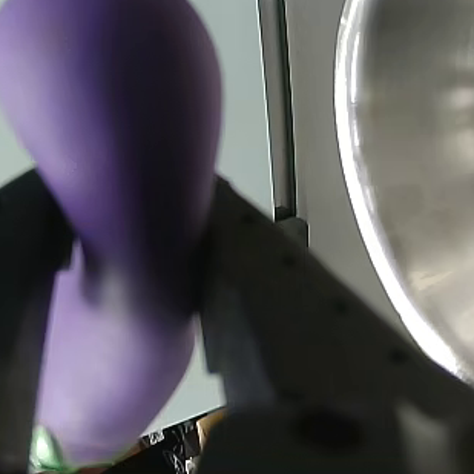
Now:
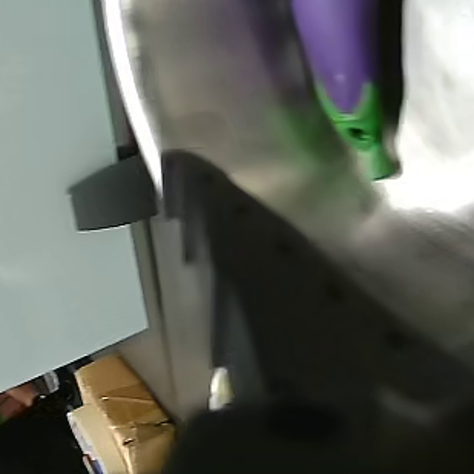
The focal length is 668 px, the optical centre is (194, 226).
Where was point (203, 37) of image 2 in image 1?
[409, 121]
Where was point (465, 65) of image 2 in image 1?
out of view
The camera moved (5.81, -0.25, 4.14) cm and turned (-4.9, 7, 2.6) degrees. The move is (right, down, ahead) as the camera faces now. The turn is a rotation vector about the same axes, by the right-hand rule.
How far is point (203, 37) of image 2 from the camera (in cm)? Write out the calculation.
In image 1: (409, 121)
Lens distortion: too large to triangulate
Depth ≈ 26.1 cm
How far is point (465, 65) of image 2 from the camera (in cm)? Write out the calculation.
In image 1: out of view, so can't triangulate
Depth ≈ 22.9 cm
